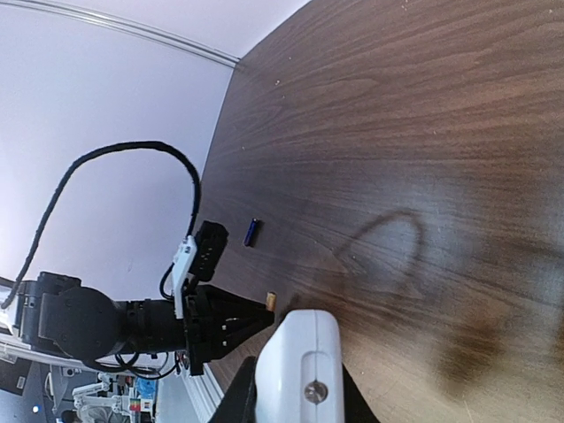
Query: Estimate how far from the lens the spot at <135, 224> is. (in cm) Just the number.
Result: 78.1
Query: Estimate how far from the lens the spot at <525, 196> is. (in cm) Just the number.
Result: 13.7
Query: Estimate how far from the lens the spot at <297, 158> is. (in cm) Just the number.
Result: 37.7
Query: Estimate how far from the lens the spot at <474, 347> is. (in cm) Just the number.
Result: 14.5
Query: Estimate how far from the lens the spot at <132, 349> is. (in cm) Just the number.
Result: 24.9
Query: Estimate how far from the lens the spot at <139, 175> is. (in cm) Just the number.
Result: 77.5
